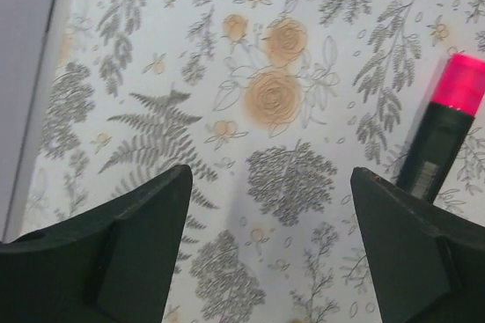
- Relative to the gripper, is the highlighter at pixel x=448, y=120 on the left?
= no
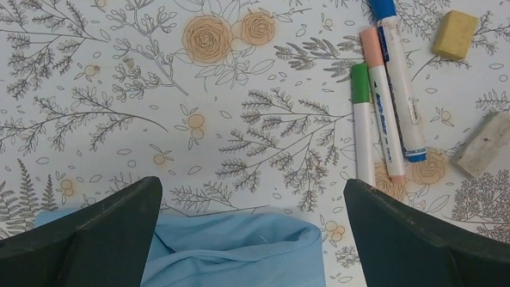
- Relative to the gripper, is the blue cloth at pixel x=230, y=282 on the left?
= yes
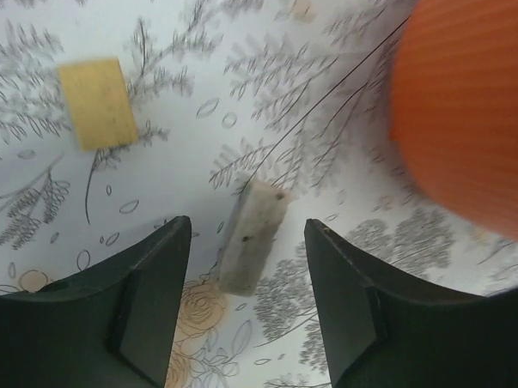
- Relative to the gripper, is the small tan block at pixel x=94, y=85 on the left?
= yes
